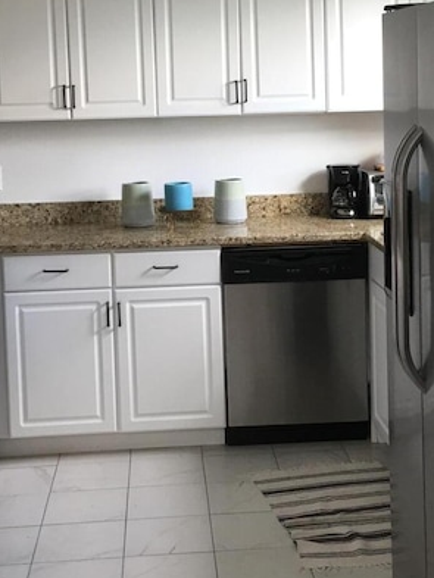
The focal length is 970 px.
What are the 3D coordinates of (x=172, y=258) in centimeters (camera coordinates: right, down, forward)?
(-18, -13, 402)

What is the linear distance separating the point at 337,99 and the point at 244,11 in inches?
22.3

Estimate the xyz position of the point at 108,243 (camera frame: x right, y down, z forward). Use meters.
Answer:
(-0.45, -0.19, 4.00)

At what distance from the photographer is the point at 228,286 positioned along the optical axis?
4052 millimetres

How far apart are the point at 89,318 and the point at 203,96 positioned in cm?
109

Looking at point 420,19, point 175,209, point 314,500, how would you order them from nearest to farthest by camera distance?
point 420,19 < point 314,500 < point 175,209

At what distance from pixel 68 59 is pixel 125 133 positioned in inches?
20.1

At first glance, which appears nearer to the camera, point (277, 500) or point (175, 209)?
point (277, 500)

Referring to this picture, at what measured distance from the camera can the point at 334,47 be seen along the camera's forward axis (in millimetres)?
4182

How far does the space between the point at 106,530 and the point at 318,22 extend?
2271 mm

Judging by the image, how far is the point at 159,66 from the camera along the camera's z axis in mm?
4159

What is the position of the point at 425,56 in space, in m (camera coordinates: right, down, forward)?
(0.48, -0.53, 2.15)

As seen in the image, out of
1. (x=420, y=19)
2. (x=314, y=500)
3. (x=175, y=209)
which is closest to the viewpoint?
(x=420, y=19)

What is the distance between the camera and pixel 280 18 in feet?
13.6

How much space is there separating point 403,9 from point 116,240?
6.46 feet

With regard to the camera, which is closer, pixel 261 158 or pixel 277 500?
pixel 277 500

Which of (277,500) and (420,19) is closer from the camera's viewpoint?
(420,19)

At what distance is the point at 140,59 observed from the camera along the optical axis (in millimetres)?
4138

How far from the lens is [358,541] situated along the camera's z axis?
10.9 feet

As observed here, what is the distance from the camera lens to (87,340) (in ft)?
13.4

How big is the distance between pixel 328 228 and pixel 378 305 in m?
0.41

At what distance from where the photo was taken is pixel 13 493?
386 cm

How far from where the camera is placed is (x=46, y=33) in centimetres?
409
